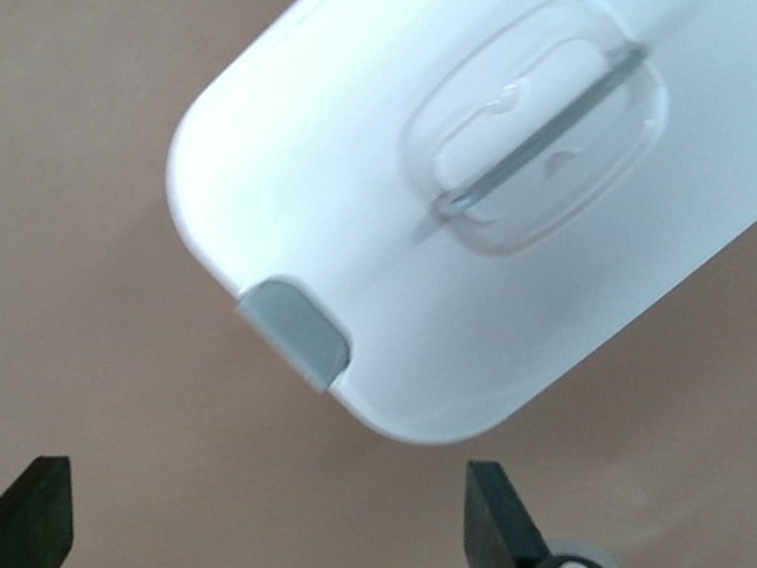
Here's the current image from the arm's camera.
[request] how far is the lid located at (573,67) away from the gripper tips
Measure in centimetres. Digits only.
[reply] 24.7
